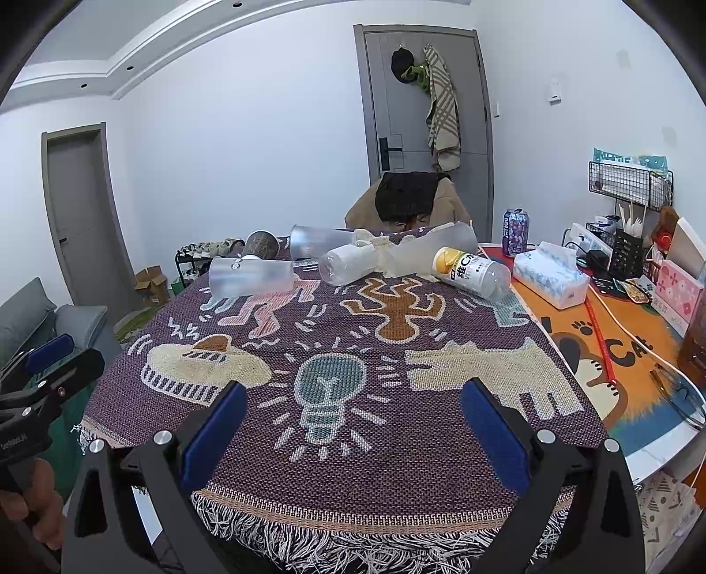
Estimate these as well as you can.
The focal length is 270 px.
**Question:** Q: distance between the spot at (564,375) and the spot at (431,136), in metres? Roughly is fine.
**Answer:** roughly 1.73 m

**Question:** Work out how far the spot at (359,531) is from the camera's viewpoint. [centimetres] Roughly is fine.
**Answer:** roughly 14 cm

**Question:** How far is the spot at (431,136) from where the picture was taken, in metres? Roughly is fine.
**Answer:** roughly 1.48 m

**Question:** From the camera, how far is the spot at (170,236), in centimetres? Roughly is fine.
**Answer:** roughly 204 cm

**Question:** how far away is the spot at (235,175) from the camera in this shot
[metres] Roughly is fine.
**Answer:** roughly 1.77 m

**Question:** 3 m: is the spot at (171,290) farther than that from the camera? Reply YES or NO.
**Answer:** NO

